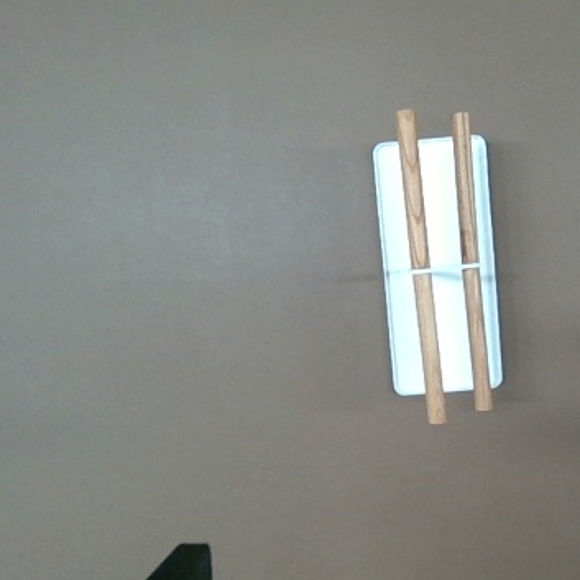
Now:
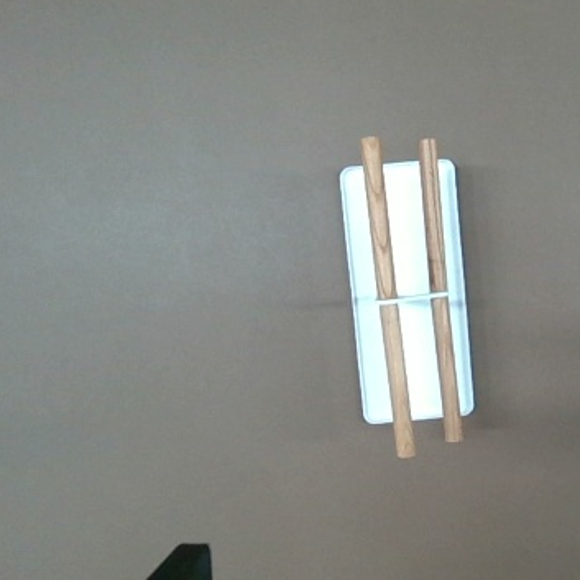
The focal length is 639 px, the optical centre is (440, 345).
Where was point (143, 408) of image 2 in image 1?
[182, 377]
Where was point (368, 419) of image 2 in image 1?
[399, 391]
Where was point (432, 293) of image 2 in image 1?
[464, 264]
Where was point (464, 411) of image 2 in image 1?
[493, 383]
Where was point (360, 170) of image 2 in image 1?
[395, 144]
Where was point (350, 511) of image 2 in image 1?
[380, 481]
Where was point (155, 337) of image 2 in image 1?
[193, 309]
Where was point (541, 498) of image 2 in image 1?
[567, 471]
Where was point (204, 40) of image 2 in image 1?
[242, 19]
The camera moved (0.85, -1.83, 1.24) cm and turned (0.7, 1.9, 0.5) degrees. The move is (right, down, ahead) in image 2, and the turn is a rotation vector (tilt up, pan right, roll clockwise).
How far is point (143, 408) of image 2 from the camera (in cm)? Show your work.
Same point in image 1: (182, 377)
Lens distortion: small
Corrected for the turn = (182, 377) rotated by (-0.7, -1.9, -0.5) degrees = (157, 388)
Shift in y = 388 - 408 = -20 px
Pixels from centre = 388 - 345 = 43 px
Depth = (focal length * move down - pixels from centre * move ahead) / shift = (639 * (-1.83) - 43 * 1.24) / (-20) = (-1169.37 - 53.32) / (-20) = -1222.69 / (-20) = 61.1 cm
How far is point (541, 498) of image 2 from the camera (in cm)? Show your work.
Same point in image 1: (567, 471)
Lens distortion: small
Corrected for the turn = (567, 471) rotated by (-0.7, -1.9, -0.5) degrees = (547, 477)
Shift in y = 477 - 498 = -21 px
Pixels from centre = 477 - 345 = 132 px
Depth = (focal length * move down - pixels from centre * move ahead) / shift = (639 * (-1.83) - 132 * 1.24) / (-21) = (-1169.37 - 163.68) / (-21) = -1333.05 / (-21) = 63.5 cm
